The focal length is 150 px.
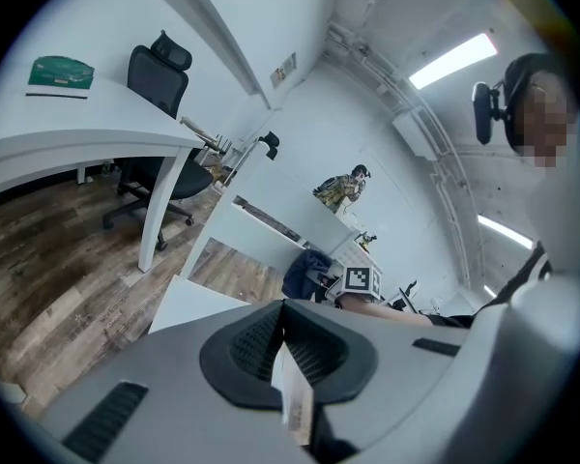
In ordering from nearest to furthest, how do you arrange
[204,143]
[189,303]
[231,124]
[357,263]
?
[189,303] < [204,143] < [357,263] < [231,124]

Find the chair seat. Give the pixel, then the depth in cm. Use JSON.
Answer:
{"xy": [189, 181], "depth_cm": 68.7}

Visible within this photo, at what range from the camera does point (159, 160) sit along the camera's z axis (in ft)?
1.962

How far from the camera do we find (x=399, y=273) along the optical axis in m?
3.382

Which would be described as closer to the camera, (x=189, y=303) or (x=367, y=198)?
(x=189, y=303)

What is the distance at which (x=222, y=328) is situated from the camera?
7.2 cm

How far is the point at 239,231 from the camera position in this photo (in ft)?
1.074

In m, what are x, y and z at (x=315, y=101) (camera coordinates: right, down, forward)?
(0.495, -2.381, 2.114)

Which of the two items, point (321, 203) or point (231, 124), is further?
point (231, 124)

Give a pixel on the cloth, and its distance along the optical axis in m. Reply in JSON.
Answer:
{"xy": [307, 272], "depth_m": 0.408}

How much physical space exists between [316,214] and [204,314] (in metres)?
0.405

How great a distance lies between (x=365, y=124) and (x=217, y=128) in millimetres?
2575

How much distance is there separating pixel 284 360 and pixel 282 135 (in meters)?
3.101

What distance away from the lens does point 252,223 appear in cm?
32.8

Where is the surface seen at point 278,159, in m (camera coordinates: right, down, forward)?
(-0.199, -1.355, 2.566)

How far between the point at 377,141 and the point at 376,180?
2.493ft

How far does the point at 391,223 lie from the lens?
114.72 inches

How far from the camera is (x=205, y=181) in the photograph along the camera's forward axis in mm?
831

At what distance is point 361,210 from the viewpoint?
284.7 centimetres
